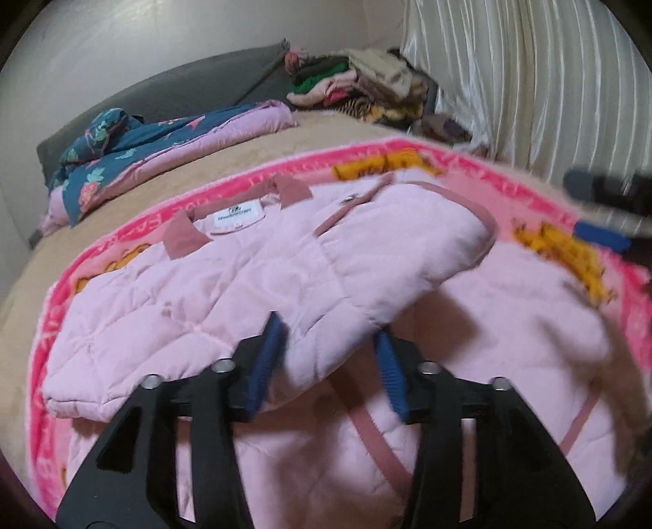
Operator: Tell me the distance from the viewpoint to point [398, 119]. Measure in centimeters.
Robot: Approximately 151.0 centimeters.
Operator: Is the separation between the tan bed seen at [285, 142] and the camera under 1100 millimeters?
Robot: Yes.
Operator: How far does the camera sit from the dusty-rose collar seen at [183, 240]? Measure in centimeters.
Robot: 30.3 centimeters from the camera.
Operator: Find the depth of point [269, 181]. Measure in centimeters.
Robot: Roughly 41.7 centimeters.
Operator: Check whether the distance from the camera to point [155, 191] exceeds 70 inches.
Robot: No.
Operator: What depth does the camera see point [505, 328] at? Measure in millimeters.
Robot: Approximately 161 millimeters.
